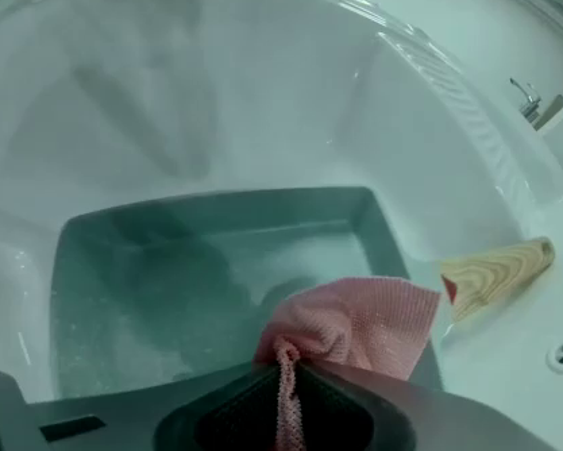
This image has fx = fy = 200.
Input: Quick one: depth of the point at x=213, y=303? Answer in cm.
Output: 11.6 centimetres
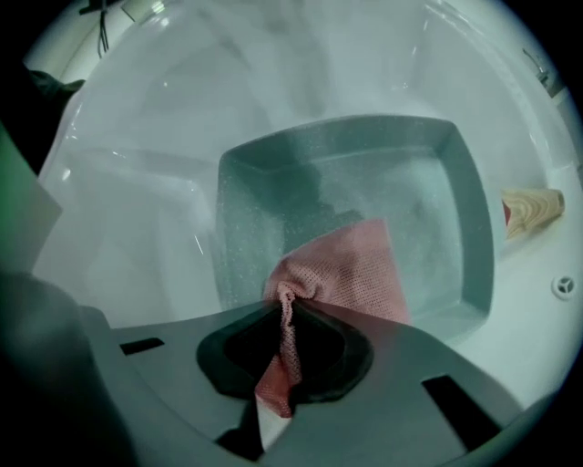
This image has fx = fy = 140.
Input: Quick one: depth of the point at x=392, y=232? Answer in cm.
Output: 9.4 centimetres
